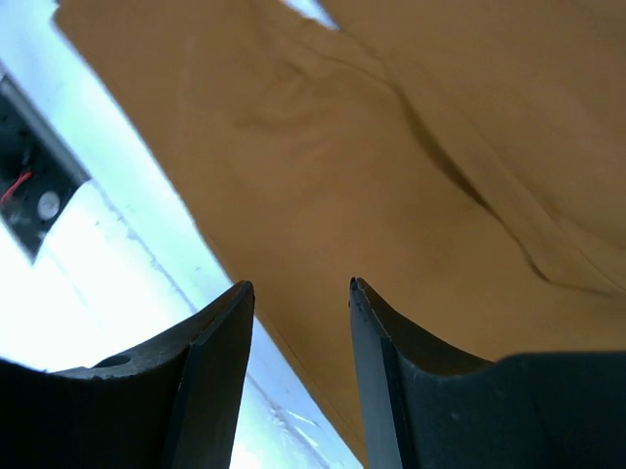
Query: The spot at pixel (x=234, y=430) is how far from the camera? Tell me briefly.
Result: Depth: 11.9 centimeters.
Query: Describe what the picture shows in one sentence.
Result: A creased brown cloth lies on a white surface beneath two black gripper fingers, with a dark object holding a red wire-like strand and a round grey part at the left edge.
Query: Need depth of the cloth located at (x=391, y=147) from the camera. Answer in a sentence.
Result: The camera is 29.3 centimeters from the cloth located at (x=391, y=147).
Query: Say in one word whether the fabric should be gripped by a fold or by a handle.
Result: Fold
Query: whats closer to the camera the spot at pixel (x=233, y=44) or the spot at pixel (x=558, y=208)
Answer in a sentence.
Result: The spot at pixel (x=558, y=208) is in front.
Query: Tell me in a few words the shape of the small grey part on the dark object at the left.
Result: Round, like a disc
